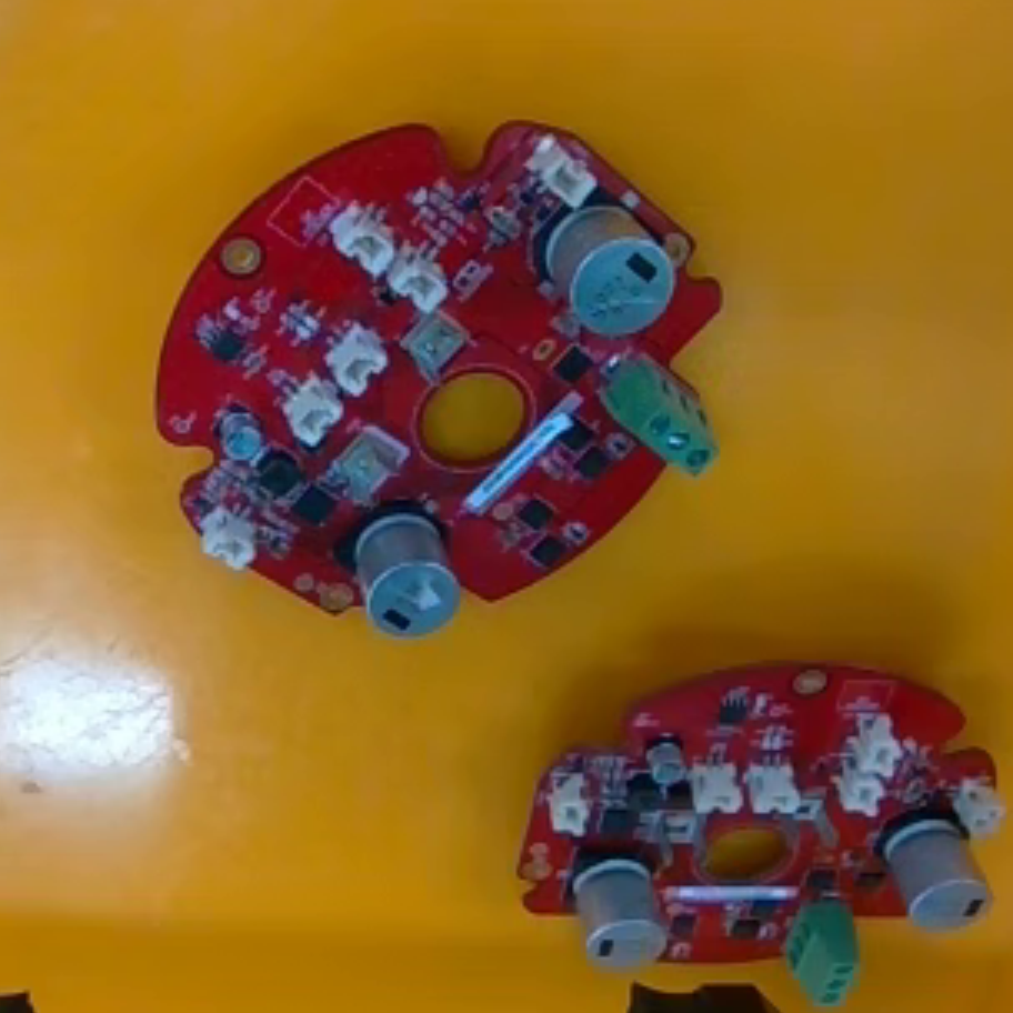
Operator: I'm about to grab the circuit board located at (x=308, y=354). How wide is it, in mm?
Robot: 83 millimetres
